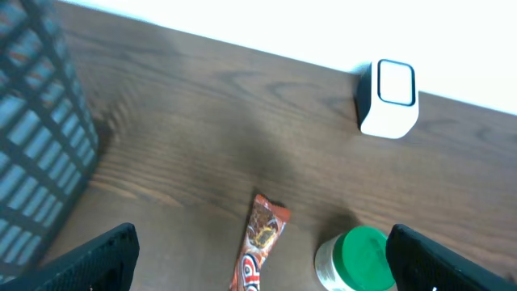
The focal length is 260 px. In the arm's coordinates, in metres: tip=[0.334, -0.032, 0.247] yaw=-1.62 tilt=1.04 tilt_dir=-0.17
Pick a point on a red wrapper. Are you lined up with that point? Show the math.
Red wrapper: at (270, 215)
Where the gripper would land, going straight down: (213, 289)
Offset right in the image ≈ 0.068 m
Offset up in the image ≈ 0.092 m
Image right, in the arm's axes = (cos(yaw), sin(yaw)) = (cos(-1.62), sin(-1.62)) = (-0.049, -0.999)
Image up, in the arm's axes = (-sin(yaw), cos(yaw)) = (0.999, -0.049)
Move = offset right × image right + offset up × image up = 0.068 × (-0.049, -0.999) + 0.092 × (0.999, -0.049) = (0.089, -0.072) m
New position = tip + move = (0.334, -0.032) + (0.089, -0.072) = (0.423, -0.104) m
Length of the move = √(0.089² + (-0.072)²) = 0.114 m
Lined up (within 0.02 m)? 0.114 ≥ 0.02, so no
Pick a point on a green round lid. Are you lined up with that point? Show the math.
Green round lid: at (359, 261)
Where the gripper would land, going straight down: (213, 289)
Offset right in the image ≈ 0.143 m
Offset up in the image ≈ 0.023 m
Image right, in the arm's axes = (cos(yaw), sin(yaw)) = (cos(-1.62), sin(-1.62)) = (-0.049, -0.999)
Image up, in the arm's axes = (-sin(yaw), cos(yaw)) = (0.999, -0.049)
Move = offset right × image right + offset up × image up = 0.143 × (-0.049, -0.999) + 0.023 × (0.999, -0.049) = (0.016, -0.144) m
New position = tip + move = (0.334, -0.032) + (0.016, -0.144) = (0.350, -0.176) m
Length of the move = √(0.016² + (-0.144)²) = 0.145 m
Lined up (within 0.02 m)? 0.145 ≥ 0.02, so no
